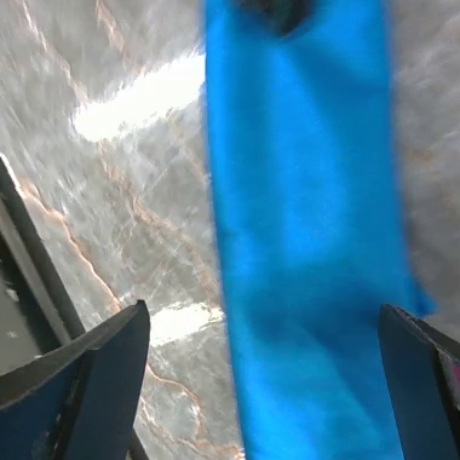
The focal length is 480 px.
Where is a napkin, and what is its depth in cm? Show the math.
Position in the image: (309, 322)
Edges: (218, 260), (406, 239)
Span in the image = √((406 − 218)² + (260 − 239)²) = 189 px
Actual span ≈ 6.7 cm
Depth = focal length × actual span ÷ span in the image = 480 × 6.7 ÷ 189 = 17.0 cm
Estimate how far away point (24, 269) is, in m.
0.20
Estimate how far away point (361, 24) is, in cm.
15.1
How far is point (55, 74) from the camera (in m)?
0.18
